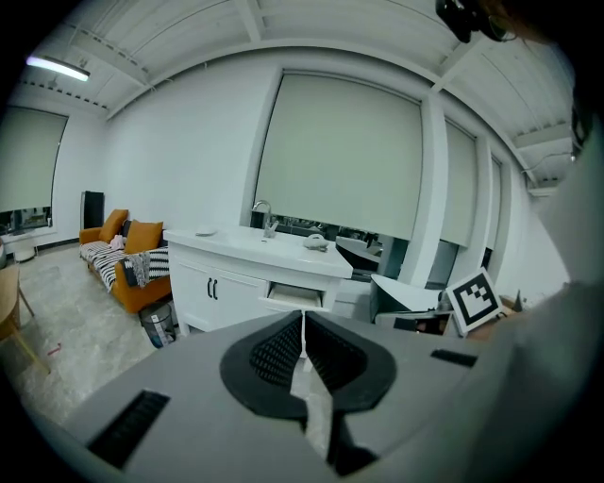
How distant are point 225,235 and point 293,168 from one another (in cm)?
81.9

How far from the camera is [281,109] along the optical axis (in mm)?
1101

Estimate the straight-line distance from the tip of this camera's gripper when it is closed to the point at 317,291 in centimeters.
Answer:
72.4

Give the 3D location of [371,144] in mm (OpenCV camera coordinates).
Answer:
(659, -913, 1114)

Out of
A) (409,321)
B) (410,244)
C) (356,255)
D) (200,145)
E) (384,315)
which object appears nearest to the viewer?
(409,321)

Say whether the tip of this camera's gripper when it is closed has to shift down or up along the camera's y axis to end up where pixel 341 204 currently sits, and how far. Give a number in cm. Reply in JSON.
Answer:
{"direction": "up", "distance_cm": 38.7}

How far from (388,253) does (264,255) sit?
5.246ft

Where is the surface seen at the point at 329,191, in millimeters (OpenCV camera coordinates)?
(252, -449, 1210)

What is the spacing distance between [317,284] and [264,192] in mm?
967

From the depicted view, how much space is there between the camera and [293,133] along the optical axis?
113.9cm

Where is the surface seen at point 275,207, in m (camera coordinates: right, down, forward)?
(-0.238, -0.313, 1.261)

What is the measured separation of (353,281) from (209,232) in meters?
1.326

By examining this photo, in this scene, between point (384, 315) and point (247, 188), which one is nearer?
point (384, 315)

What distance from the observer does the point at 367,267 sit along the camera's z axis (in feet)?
6.201

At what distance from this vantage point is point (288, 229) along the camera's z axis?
4.599 ft

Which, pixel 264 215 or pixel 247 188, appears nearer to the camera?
pixel 247 188

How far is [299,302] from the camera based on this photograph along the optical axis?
0.698 m

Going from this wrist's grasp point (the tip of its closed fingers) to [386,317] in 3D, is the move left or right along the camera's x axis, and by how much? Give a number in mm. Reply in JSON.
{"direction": "right", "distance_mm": 126}

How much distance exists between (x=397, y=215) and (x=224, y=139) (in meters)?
1.743

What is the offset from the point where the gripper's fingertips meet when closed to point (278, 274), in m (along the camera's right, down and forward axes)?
(-0.114, 0.101, 0.551)

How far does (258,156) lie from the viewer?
114.8 cm

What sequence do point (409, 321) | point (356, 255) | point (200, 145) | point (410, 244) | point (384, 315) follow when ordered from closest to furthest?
1. point (409, 321)
2. point (384, 315)
3. point (200, 145)
4. point (410, 244)
5. point (356, 255)

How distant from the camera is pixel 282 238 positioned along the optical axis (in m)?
1.075

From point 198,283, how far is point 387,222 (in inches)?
61.28

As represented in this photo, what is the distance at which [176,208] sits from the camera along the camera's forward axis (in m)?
1.126

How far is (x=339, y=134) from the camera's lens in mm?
1117
